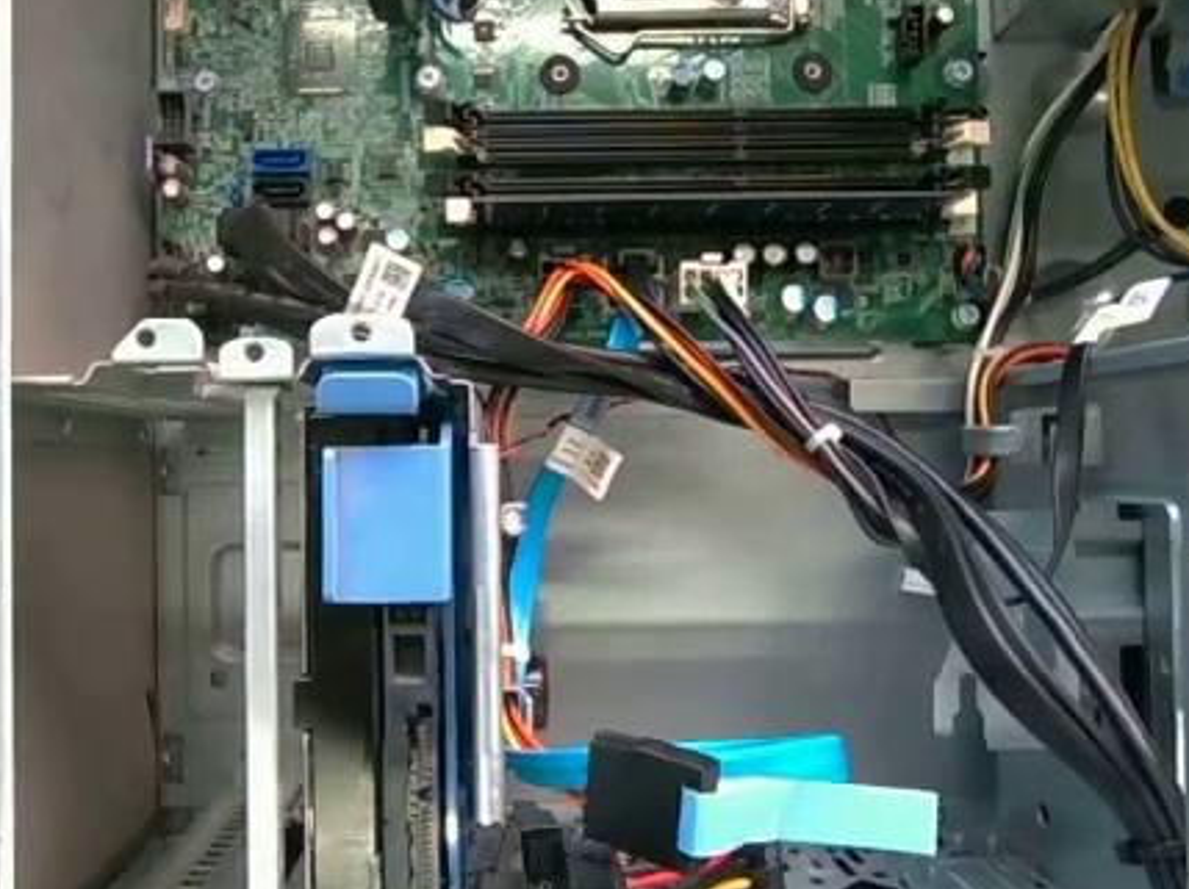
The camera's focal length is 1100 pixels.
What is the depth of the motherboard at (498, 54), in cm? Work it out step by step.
True size ≈ 24.4 cm
Edge pixels: (159, 54), (976, 54)
Size in pixels = 976 − 159 = 817 px
Depth = focal length × true size ÷ size in pixels = 1100 × 24.4 ÷ 817 = 32.9 cm
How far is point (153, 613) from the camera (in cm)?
32.8
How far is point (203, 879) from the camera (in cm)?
25.6
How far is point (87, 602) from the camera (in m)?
0.273
